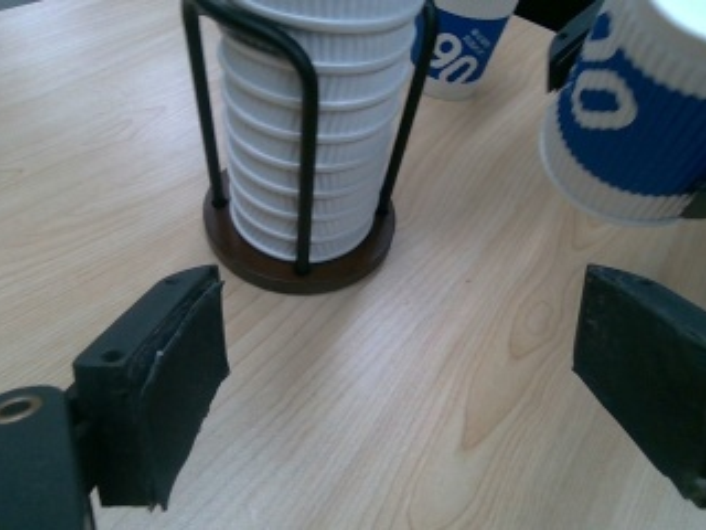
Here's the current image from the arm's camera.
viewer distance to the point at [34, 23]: 38 cm
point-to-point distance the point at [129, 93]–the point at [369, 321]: 24 cm
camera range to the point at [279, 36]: 15 cm
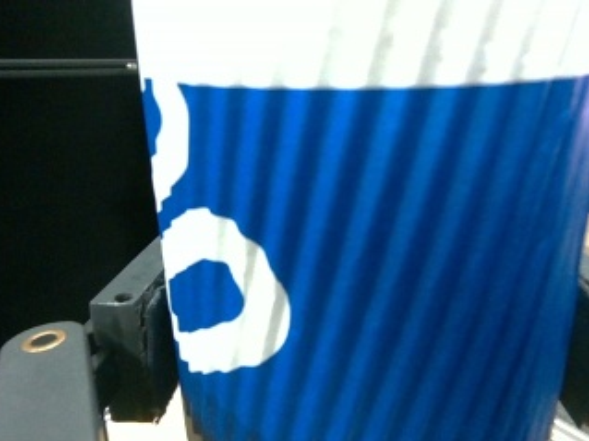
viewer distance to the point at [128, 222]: 123 cm
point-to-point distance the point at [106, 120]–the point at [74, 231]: 32 cm
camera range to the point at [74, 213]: 113 cm
